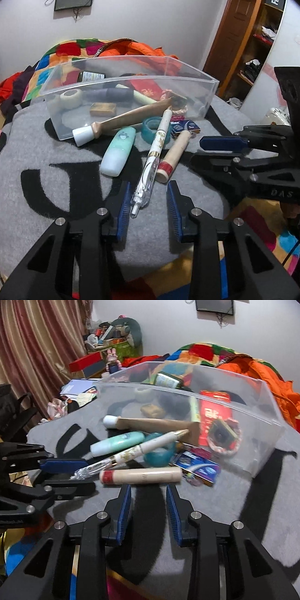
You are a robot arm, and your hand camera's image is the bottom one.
distance from camera to the dark green bottle near [168, 380] ... 25.3 cm
depth reading for the spot at [72, 464] ... 14.6 cm
direct distance the spot at [104, 486]–the red packet near [214, 413] ... 13.7 cm
the spot at [110, 359] minus the spot at [257, 396] depth ... 82.1 cm
direct distance the dark green bottle near [168, 380]–the spot at [37, 455] ... 25.1 cm
the spot at [104, 486] range from camera ... 14.6 cm
